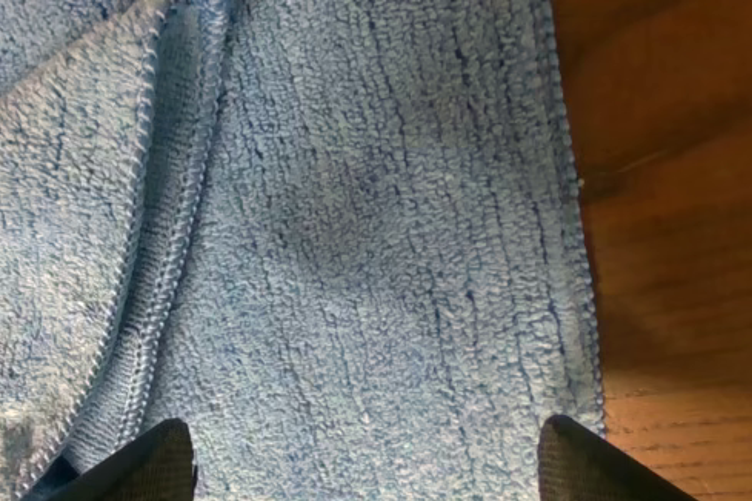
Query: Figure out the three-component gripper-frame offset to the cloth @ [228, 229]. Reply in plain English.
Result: You'd move 1.3 in left, 1.1 in up and 1.9 in forward.
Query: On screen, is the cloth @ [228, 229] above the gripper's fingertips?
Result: Yes.
